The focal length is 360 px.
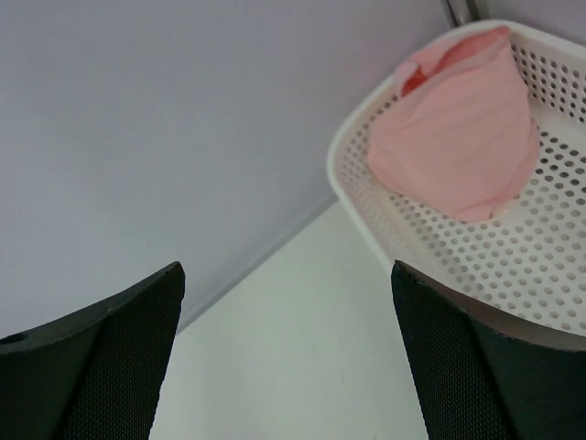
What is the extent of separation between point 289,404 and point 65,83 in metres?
0.420

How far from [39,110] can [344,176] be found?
313 millimetres

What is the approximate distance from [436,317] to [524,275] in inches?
10.47

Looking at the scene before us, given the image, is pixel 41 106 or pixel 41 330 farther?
pixel 41 106

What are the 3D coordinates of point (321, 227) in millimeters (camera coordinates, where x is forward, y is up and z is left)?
(517, -10, -44)

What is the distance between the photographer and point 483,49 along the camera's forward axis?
355 millimetres

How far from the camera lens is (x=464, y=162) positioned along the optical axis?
376 millimetres

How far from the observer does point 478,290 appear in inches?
13.11

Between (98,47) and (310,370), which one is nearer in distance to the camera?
(98,47)

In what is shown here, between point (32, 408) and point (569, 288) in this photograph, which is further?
point (569, 288)

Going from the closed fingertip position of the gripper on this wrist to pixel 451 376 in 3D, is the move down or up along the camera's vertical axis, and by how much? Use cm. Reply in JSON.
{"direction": "down", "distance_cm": 2.1}

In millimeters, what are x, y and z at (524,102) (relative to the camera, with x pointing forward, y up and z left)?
(351, 118, -231)

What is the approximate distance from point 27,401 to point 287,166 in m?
0.420

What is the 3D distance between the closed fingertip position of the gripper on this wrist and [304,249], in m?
0.374

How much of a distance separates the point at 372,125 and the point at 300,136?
87mm

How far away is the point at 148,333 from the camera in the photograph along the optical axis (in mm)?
111

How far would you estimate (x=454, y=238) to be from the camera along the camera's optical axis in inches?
14.37

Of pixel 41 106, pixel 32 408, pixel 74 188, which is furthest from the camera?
pixel 74 188

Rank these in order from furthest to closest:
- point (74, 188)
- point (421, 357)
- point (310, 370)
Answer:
point (310, 370) → point (74, 188) → point (421, 357)

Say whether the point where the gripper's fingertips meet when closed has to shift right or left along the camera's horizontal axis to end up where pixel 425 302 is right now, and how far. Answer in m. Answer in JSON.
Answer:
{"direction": "right", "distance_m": 0.045}

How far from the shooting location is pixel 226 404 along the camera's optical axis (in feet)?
1.642

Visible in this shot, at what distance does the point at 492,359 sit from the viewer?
0.076 m

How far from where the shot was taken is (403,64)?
0.386 m

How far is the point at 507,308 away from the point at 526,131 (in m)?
0.173

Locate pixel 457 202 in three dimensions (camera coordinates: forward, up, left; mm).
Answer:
(373, 20, -174)

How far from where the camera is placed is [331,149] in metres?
0.427

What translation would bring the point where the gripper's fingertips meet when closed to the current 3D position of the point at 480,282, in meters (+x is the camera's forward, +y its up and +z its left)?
(0.185, -0.037, -0.179)
